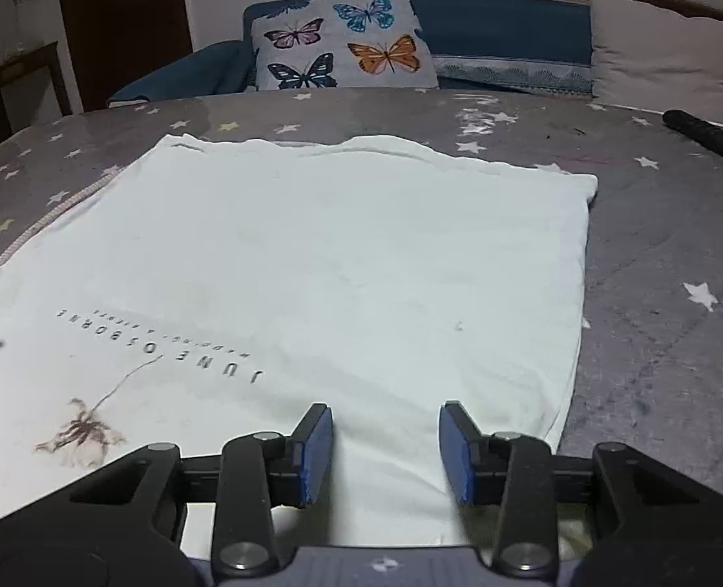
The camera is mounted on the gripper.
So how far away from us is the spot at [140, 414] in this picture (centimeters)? 18.0 cm
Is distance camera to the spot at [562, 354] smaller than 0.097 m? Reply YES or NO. NO
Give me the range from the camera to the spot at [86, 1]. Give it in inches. 78.3 in
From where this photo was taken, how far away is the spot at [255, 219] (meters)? 0.299 m
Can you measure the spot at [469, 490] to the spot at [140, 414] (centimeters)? 14.5 cm
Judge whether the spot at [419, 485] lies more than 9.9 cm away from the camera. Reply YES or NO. YES
